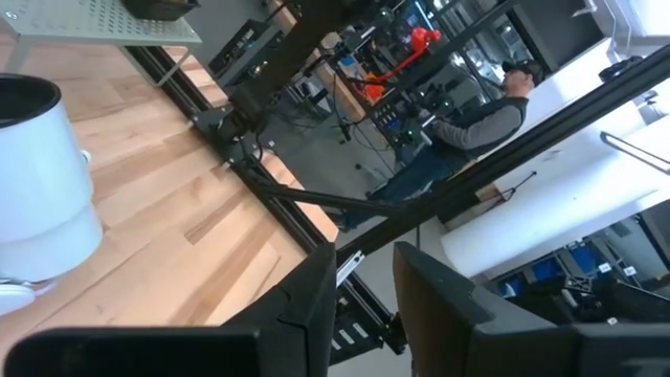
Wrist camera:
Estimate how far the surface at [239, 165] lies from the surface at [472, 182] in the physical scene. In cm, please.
45.9
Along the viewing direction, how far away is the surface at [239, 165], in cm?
70.5
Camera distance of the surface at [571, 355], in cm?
3.7
